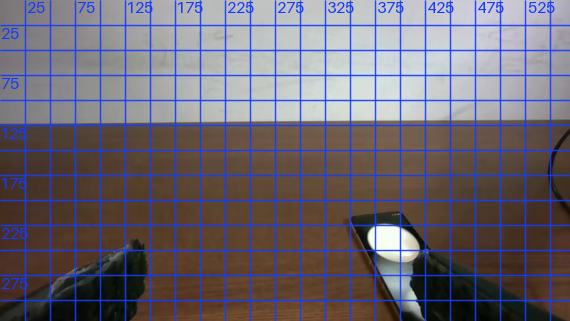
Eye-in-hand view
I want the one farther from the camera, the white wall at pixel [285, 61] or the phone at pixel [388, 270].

the white wall

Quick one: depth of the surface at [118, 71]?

0.536 meters

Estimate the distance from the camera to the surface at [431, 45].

0.573 meters

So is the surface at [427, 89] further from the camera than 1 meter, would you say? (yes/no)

no

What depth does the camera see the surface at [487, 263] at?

0.307 meters

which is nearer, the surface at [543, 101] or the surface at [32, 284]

the surface at [32, 284]

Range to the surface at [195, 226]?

0.343 meters

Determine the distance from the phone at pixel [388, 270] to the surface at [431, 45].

0.479 meters

